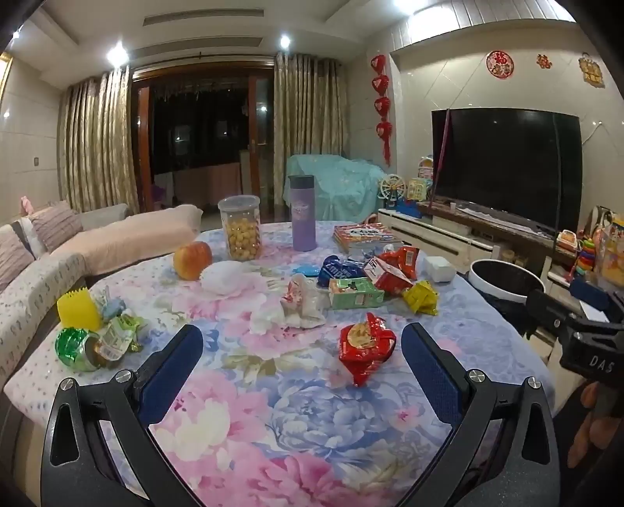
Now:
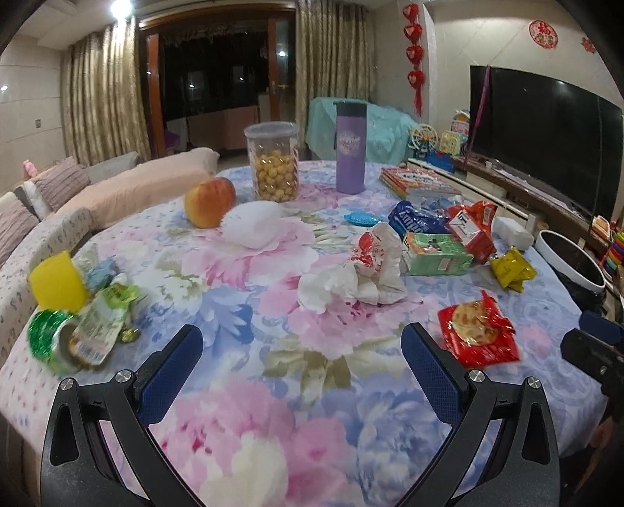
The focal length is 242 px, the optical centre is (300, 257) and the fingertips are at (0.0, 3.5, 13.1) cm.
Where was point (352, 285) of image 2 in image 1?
[281, 315]
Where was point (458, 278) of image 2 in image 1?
[374, 309]
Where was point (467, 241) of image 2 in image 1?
[375, 281]
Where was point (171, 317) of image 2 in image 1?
[165, 337]
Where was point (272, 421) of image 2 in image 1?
[224, 392]
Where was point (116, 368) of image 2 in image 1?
[122, 368]
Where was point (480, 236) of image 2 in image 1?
[385, 275]
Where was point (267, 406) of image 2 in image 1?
[222, 384]
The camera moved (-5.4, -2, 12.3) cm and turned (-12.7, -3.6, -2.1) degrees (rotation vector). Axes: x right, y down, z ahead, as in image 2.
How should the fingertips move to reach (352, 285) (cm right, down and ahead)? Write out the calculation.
Match in image 1: (281, 315)
Lens distortion: small
Without the rotation = (281, 315) rotated by (12.7, 3.6, 2.1) degrees = (296, 260)
Shift in x = 296 − 352 = -56 px
Pixels from centre = 296 − 300 = -4 px
Depth = (focal length × move right − pixels from centre × move ahead) ÷ shift = (242 × (-5.4) − (-4) × 12.3) ÷ (-56) = (-1306.8 − (-49.2)) ÷ (-56) = -1257.6 ÷ (-56) = 22.5 cm
Right of the camera ≈ 5.0 cm
Down from the camera ≈ 2.7 cm
From the fingertips = (right, down, depth) − fingertips = (5.0, 2.7, 22.5) − (0.0, 3.5, 13.1) = (5.0, -0.8, 9.4) cm
Between the fingers? no
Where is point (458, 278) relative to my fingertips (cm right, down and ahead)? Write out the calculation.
Match in image 1: (374, 309)
Lens distortion: too large to triangulate
Depth ≈ 24.7 cm
Right of the camera ≈ 19.2 cm
Down from the camera ≈ 2.6 cm
From the fingertips = (right, down, depth) − fingertips = (19.2, 2.6, 24.7) − (0.0, 3.5, 13.1) = (19.2, -0.9, 11.6) cm
Between the fingers? no
